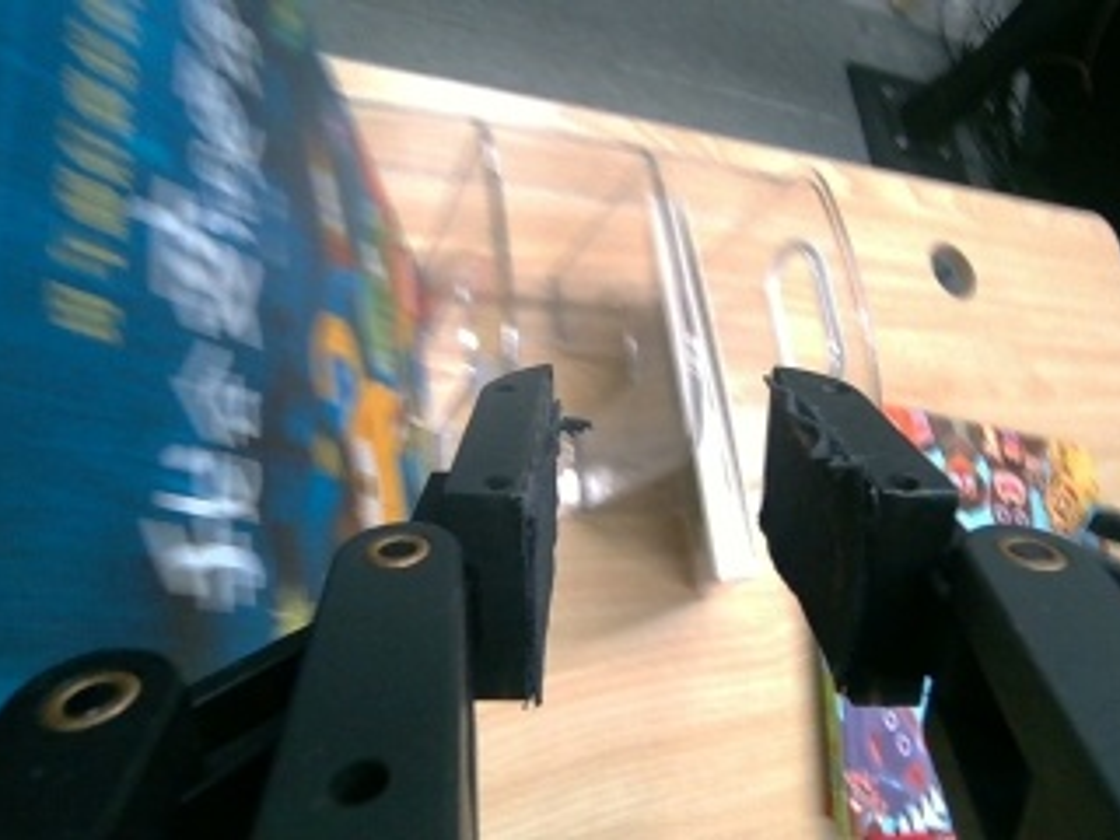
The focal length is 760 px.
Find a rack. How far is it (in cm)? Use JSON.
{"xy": [687, 299], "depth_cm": 33.1}
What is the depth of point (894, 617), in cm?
7.9
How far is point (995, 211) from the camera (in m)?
0.67
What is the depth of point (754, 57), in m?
1.67
